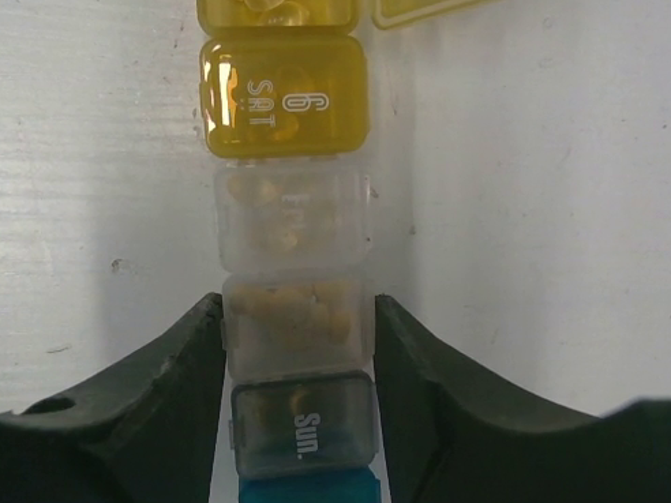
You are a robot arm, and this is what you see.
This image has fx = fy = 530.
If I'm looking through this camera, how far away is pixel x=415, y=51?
6.2 in
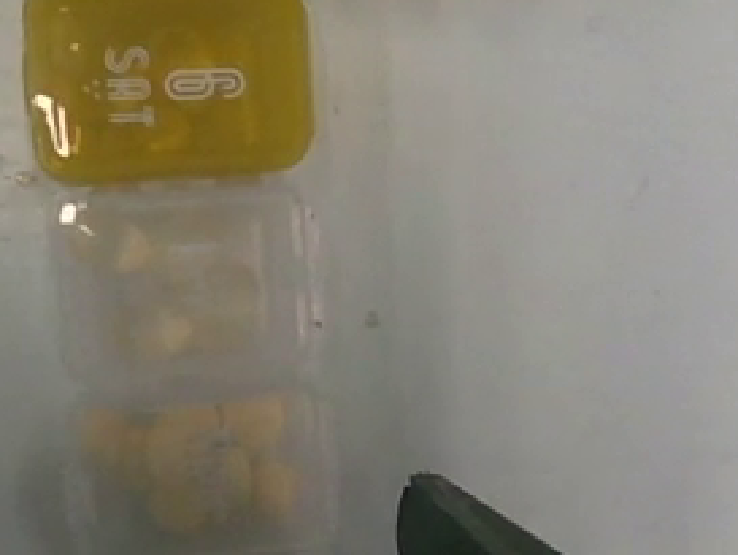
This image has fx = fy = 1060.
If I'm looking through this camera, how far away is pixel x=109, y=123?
5.7 in
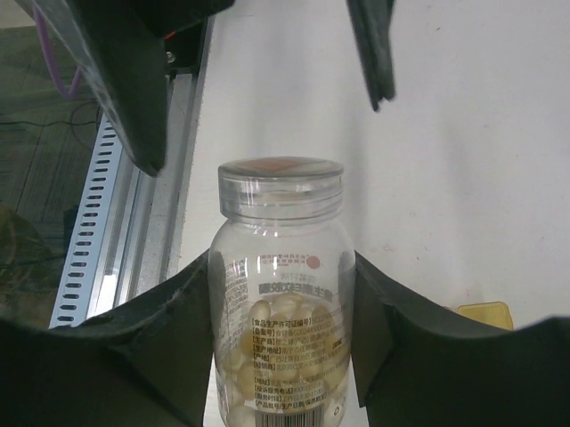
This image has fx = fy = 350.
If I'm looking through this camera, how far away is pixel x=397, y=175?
13.4 in
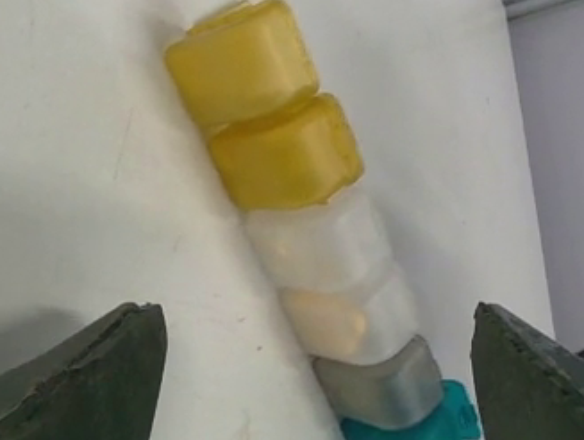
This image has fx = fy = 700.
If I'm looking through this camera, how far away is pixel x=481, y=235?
19.6 in
